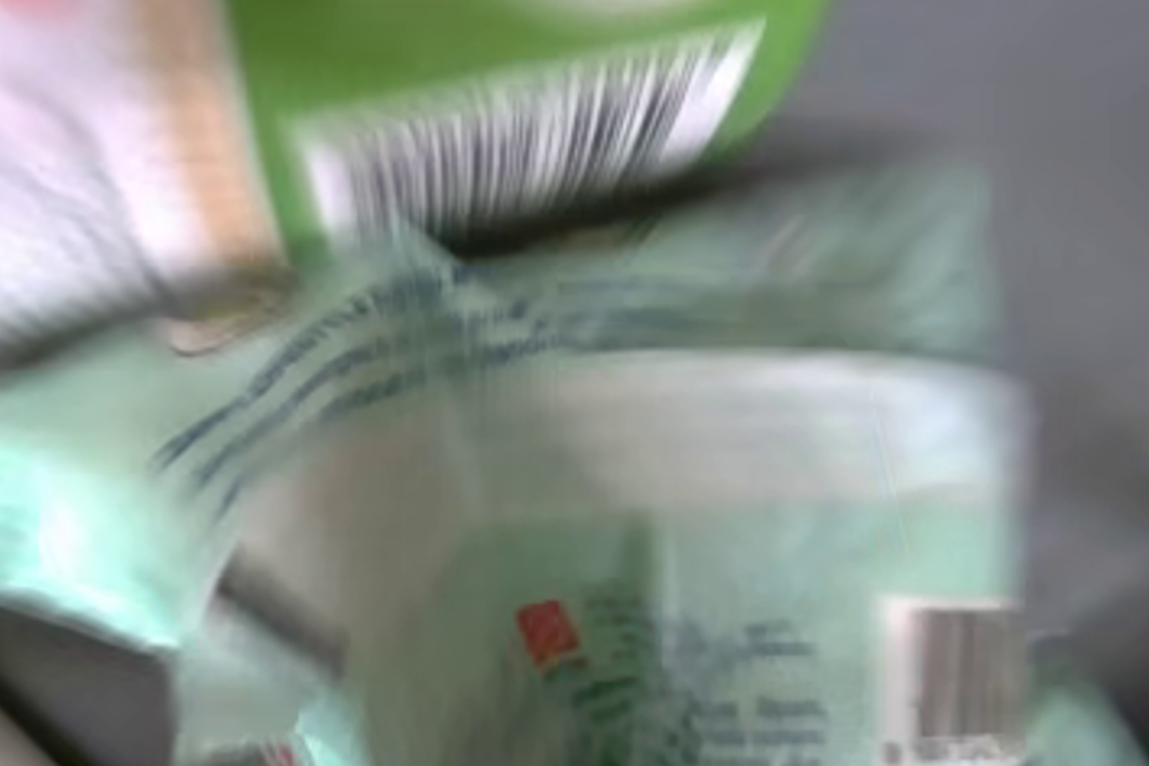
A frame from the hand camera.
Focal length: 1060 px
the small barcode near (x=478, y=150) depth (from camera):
120mm
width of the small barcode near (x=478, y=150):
16mm
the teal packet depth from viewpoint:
133mm
